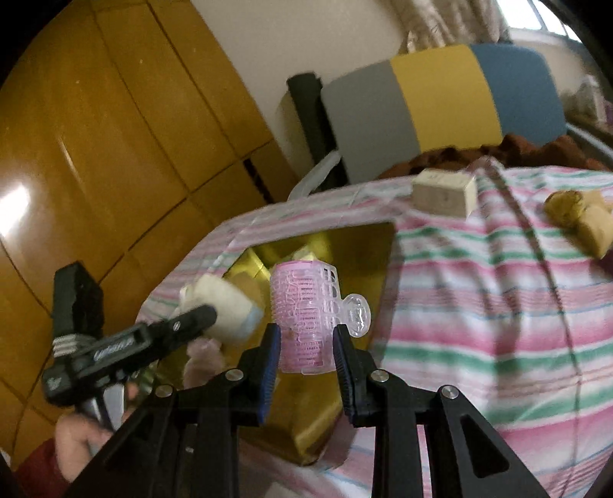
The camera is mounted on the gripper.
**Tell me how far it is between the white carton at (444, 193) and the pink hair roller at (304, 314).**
roughly 289 mm

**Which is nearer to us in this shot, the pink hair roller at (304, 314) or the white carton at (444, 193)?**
the pink hair roller

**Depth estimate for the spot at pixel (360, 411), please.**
roughly 63 mm

